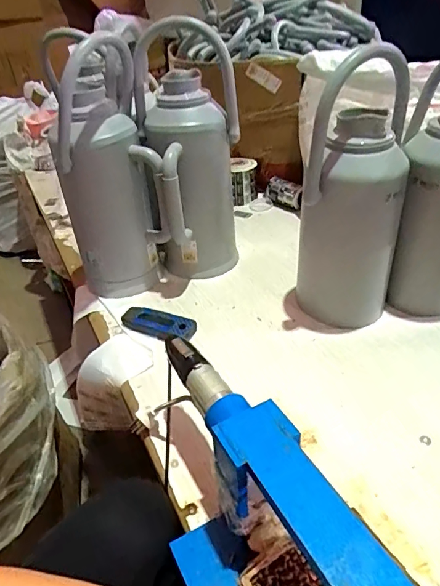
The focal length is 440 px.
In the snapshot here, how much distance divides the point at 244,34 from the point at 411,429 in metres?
0.986

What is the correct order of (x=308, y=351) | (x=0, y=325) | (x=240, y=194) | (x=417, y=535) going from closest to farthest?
(x=417, y=535)
(x=308, y=351)
(x=0, y=325)
(x=240, y=194)

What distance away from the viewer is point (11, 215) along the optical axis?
225.3cm

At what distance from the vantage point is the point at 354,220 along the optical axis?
0.659m

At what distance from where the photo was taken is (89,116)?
722mm

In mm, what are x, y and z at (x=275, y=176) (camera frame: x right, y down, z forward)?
(150, -317, 1183)

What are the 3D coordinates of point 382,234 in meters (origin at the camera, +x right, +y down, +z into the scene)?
(0.251, -0.091, 0.670)

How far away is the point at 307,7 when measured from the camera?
1.200 m

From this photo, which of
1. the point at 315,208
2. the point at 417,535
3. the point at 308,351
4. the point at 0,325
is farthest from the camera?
the point at 0,325

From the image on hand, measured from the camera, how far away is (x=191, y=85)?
29.41 inches

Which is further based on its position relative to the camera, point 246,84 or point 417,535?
point 246,84

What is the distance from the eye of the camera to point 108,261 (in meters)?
0.983

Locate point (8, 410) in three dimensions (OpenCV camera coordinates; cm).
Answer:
(-38.5, 21.4, 79.1)

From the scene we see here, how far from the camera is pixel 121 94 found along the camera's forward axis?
2.654ft

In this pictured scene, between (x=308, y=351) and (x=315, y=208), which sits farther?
(x=308, y=351)

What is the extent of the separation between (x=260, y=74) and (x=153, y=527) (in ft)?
3.194

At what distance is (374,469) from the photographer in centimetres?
56.5

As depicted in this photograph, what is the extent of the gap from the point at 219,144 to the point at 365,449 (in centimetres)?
56.6

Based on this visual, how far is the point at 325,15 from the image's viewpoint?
1.233m

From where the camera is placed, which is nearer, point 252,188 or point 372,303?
point 372,303

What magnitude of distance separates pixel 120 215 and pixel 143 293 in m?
0.169

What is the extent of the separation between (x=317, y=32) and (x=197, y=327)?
3.145ft

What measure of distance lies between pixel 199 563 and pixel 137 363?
0.334 m
